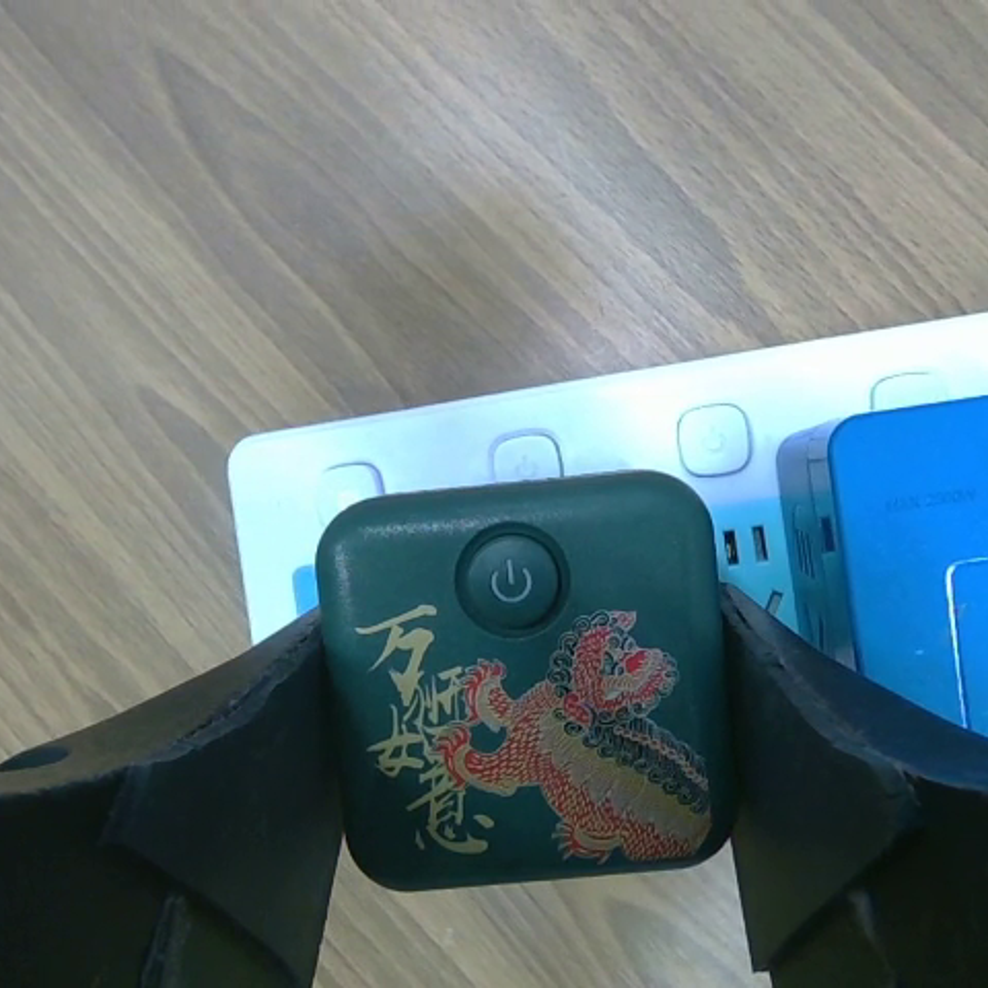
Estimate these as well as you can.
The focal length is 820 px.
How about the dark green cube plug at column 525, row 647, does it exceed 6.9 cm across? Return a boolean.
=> false
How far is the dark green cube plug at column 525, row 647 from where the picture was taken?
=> 4.3 in
